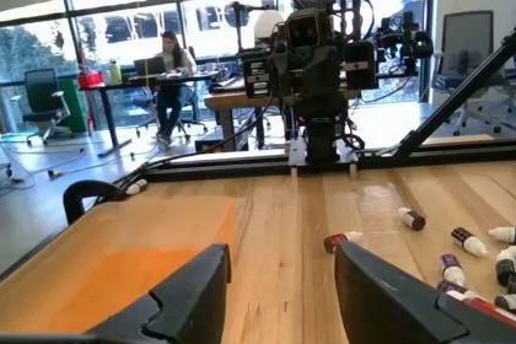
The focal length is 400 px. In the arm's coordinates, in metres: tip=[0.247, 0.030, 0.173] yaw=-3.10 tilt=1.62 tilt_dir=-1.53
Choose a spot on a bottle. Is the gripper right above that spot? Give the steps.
Bottle: pixel (463, 238)
Where the gripper would land: below the image
Gap right in the image: about 0.212 m
Gap up in the image: about 0.305 m
Image right, in the arm's axes = (cos(yaw), sin(yaw)) = (cos(-3.10), sin(-3.10)) = (-0.999, -0.042)
Image up, in the arm's axes = (-sin(yaw), cos(yaw)) = (0.042, -0.999)
Move = gap right * image right + gap up * image up = 0.212 * (-0.999, -0.042) + 0.305 * (0.042, -0.999) = (-0.199, -0.314) m
Goal = tip + move = (0.247, 0.030) + (-0.199, -0.314) = (0.048, -0.284) m
Length of the move = sqrt((-0.199)^2 + (-0.314)^2) = 0.372 m
Lined up (within 0.02 m)? 0.372 >= 0.02, so no
